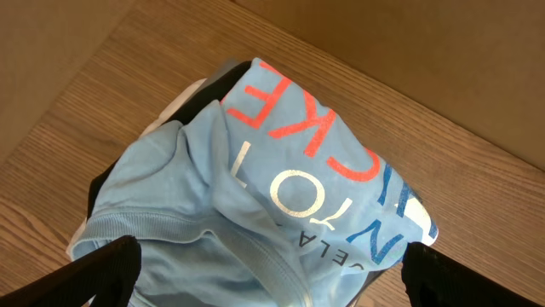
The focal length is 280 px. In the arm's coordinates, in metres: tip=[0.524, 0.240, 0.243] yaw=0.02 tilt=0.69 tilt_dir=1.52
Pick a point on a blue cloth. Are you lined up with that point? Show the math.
Blue cloth: at (267, 211)
Going straight down, the gripper lands at: (263, 236)
Gap right in the image ≈ 0.003 m
Gap up in the image ≈ 0.017 m
Image right, in the arm's axes = (cos(yaw), sin(yaw)) = (cos(0.02), sin(0.02)) = (1.000, 0.020)
Image up, in the arm's axes = (-sin(yaw), cos(yaw)) = (-0.020, 1.000)
Move = gap right × image right + gap up × image up = 0.003 × (1.000, 0.020) + 0.017 × (-0.020, 1.000) = (0.003, 0.017) m
New position = tip + move = (0.524, 0.240) + (0.003, 0.017) = (0.527, 0.257) m
Distance to move = √(0.003² + 0.017²) = 0.017 m
Lined up (within 0.02 m)? 0.017 < 0.02, so yes
